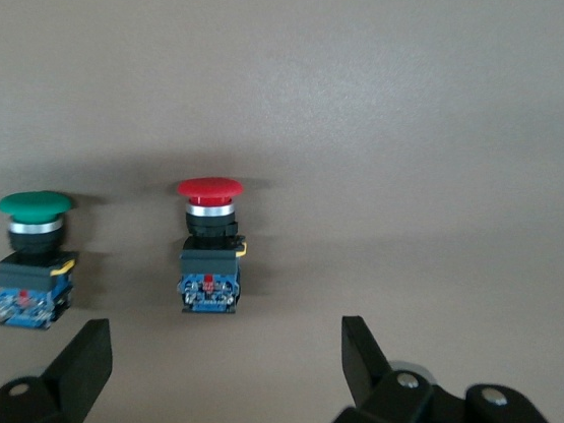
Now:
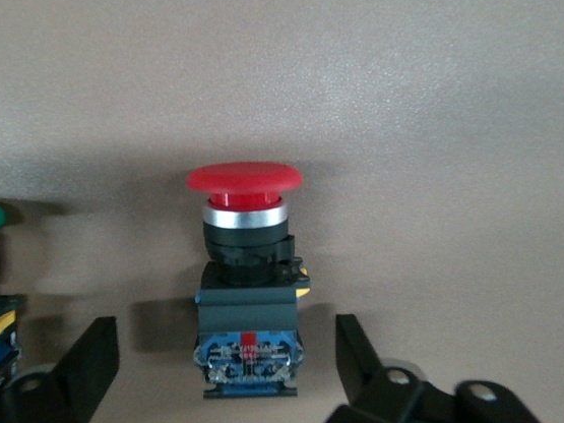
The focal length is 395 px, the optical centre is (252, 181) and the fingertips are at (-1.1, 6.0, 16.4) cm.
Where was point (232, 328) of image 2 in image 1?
[199, 272]
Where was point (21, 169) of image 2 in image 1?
[78, 175]
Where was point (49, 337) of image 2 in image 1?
[90, 278]
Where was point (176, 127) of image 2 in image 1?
[172, 149]
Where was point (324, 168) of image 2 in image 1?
[262, 183]
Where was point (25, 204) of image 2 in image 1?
[81, 197]
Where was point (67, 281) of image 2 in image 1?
[104, 244]
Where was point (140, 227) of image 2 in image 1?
[149, 213]
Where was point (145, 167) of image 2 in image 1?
[153, 177]
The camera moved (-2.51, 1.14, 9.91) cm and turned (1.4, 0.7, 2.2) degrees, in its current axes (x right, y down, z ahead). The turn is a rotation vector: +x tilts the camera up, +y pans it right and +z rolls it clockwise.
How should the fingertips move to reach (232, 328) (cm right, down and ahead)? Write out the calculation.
Match in image 1: (199, 272)
Lens distortion: small
Corrected for the turn = (199, 272) rotated by (-1.4, -0.7, -2.2) degrees = (197, 284)
Disparity in y = 284 - 328 = -44 px
Pixels from centre = 284 - 181 = 103 px
Depth = (focal length * move down - pixels from centre * move ahead) / disparity = (395 * 1.14 - 103 * 9.91) / (-44) = (450.3 - 1020.73) / (-44) = -570.43 / (-44) = 13.0 cm
Right of the camera = (x - centre x) * depth / focal length = (232 - 252) * 13.0 / 395 = -0.7 cm
Down from the camera = (y - centre y) * depth / focal length = (328 - 181) * 13.0 / 395 = 4.8 cm
From the fingertips = (right, down, depth) - fingertips = (-0.7, 4.8, 13.0) - (-1.1, 6.0, 16.4) = (0.4, -1.2, -3.4) cm
Would closing now pinch that exact spot? maybe
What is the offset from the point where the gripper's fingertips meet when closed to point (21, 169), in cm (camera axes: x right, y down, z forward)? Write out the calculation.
Match in image 1: (78, 175)
Lens distortion: small
Corrected for the turn = (78, 175) rotated by (-1.4, -0.7, -2.2) degrees = (72, 191)
Disparity in x = 72 - 21 = 51 px
Pixels from centre = 72 - 252 = -180 px
Depth = (focal length * move right - pixels from centre * move ahead) / disparity = (395 * (-2.51) - (-180) * 9.91) / 51 = (-991.45 - (-1783.8)) / 51 = 792.35 / 51 = 15.5 cm
Right of the camera = (x - centre x) * depth / focal length = (21 - 252) * 15.5 / 395 = -9.1 cm
Down from the camera = (y - centre y) * depth / focal length = (169 - 181) * 15.5 / 395 = -0.5 cm
From the fingertips = (right, down, depth) - fingertips = (-9.1, -0.5, 15.5) - (-1.1, 6.0, 16.4) = (-8.0, -6.5, -0.9) cm
Would closing now pinch that exact spot? no
